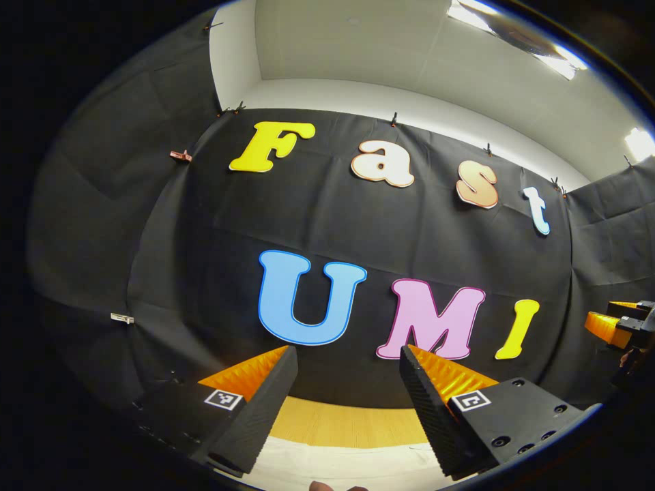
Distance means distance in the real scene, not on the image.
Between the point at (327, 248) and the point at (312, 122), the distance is 527 millimetres.
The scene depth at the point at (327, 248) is 647 millimetres.
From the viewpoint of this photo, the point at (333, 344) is 642 millimetres away.
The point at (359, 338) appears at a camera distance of 633 millimetres.
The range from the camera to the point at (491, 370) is 594 millimetres.
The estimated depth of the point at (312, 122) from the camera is 684 millimetres.
